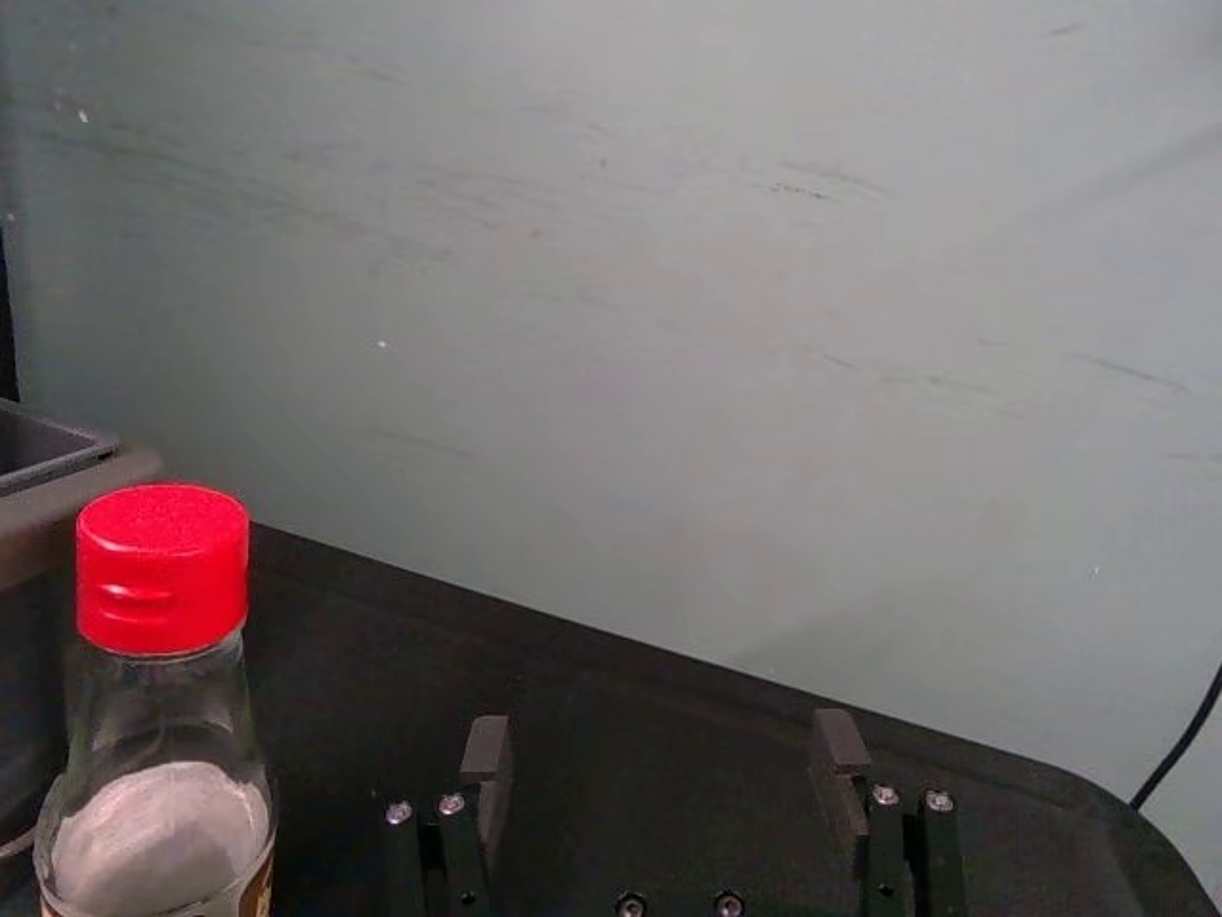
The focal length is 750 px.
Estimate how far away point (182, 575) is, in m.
0.135
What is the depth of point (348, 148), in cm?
66.1
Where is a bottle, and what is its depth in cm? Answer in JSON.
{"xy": [159, 810], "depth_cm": 16.4}
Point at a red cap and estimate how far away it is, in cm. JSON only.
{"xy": [159, 545], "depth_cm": 13.4}
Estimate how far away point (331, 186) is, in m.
0.675
